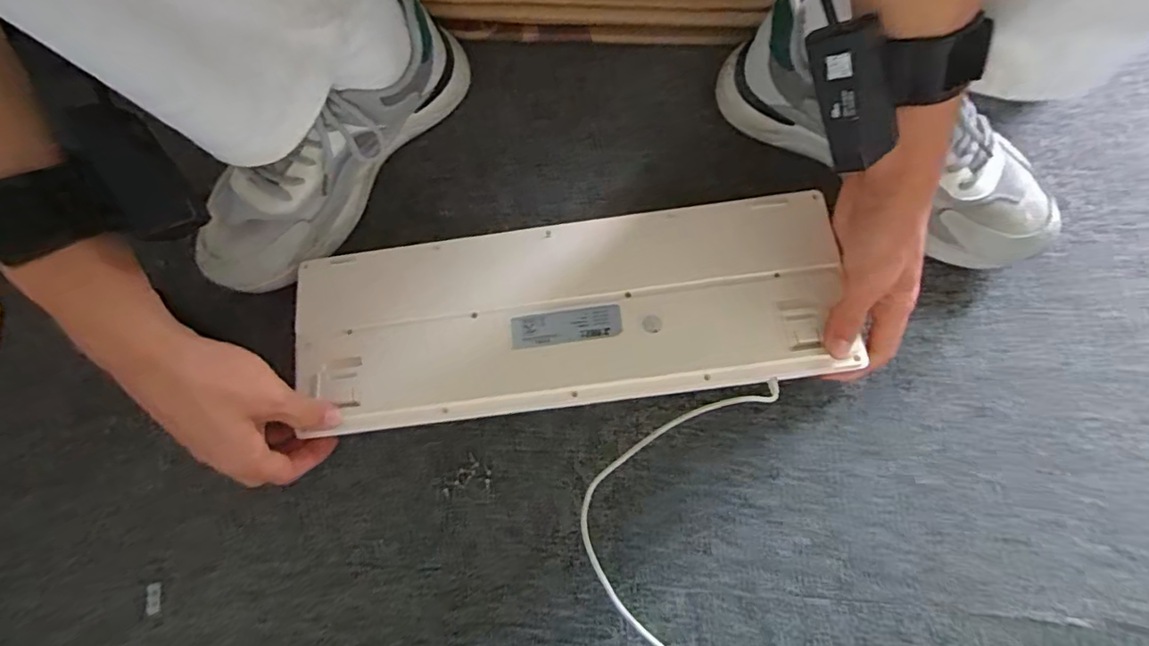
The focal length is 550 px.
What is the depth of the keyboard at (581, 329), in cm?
41.1
